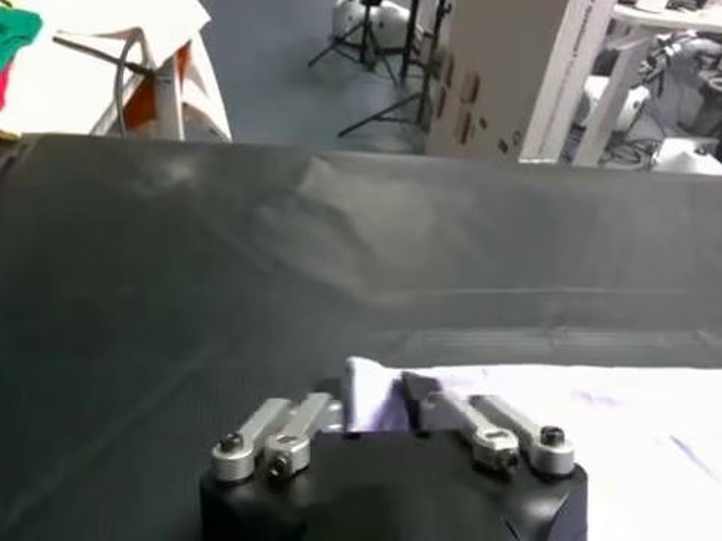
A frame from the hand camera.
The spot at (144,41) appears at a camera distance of 0.585 m.
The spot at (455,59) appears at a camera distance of 1.707 m.
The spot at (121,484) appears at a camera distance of 0.184 m.
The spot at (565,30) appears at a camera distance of 1.081 m.
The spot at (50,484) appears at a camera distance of 0.182 m.
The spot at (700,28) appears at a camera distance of 1.147 m.
